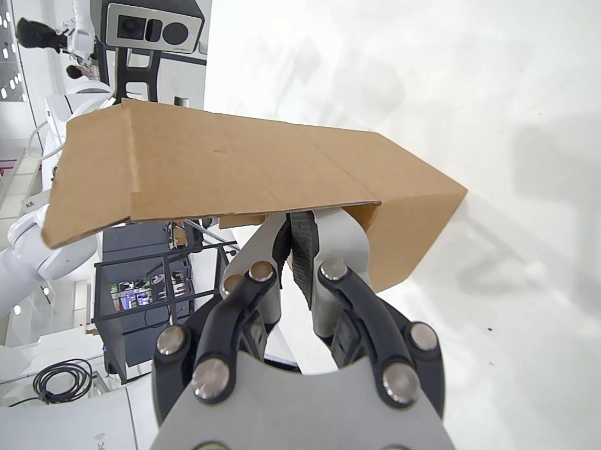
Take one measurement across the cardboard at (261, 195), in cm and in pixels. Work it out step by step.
Physical span ≈ 17.9 cm
Edges: (57, 169), (448, 220)
Span in pixels = √((448 - 57)² + (220 - 169)²) = 394 px
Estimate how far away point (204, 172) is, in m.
0.083
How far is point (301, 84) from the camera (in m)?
0.269
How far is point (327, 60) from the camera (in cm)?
23.2
